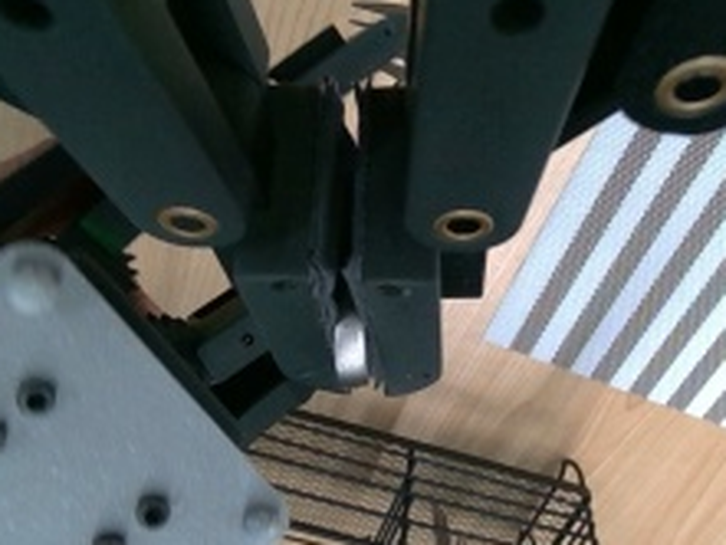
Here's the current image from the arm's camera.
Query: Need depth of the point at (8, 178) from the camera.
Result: About 0.145 metres from the camera.
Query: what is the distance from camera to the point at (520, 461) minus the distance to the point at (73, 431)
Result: It's 0.276 metres deeper.
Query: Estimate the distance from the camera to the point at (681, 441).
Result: 0.366 metres, roughly.
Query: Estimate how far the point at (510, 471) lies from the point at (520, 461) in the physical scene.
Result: 0.018 metres or so.
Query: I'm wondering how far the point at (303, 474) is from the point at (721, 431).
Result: Estimated: 0.228 metres.
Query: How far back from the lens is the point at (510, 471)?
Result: I'd say 0.368 metres.
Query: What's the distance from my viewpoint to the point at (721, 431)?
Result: The point at (721, 431) sits about 0.361 metres away.
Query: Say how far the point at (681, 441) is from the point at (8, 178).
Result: Roughly 0.344 metres in a straight line.
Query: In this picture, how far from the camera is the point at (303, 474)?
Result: Its depth is about 0.399 metres.
